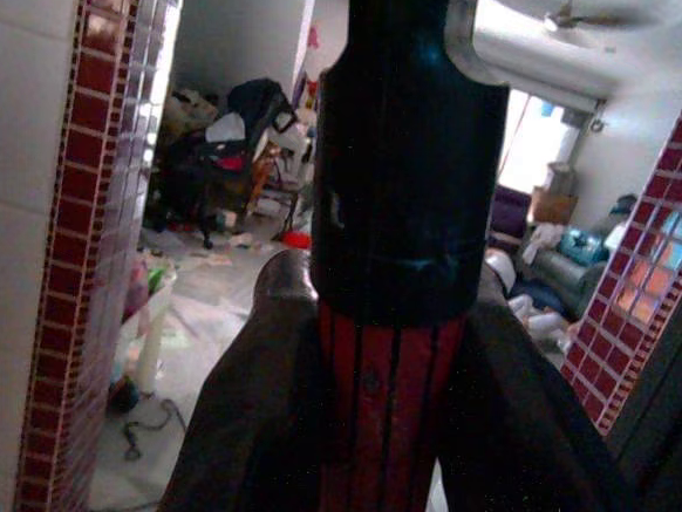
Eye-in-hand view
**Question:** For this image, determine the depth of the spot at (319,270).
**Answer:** Somewhere near 6.6 centimetres.

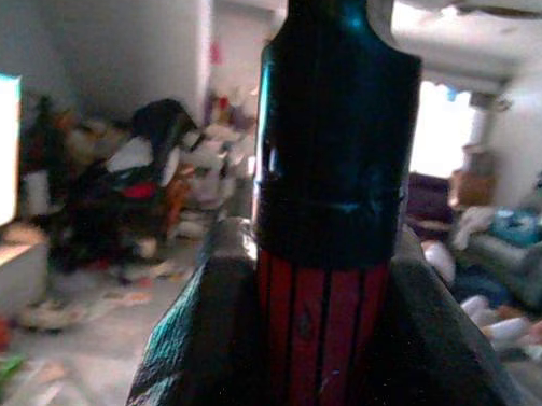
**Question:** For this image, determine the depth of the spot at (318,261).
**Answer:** Somewhere near 6.1 centimetres.

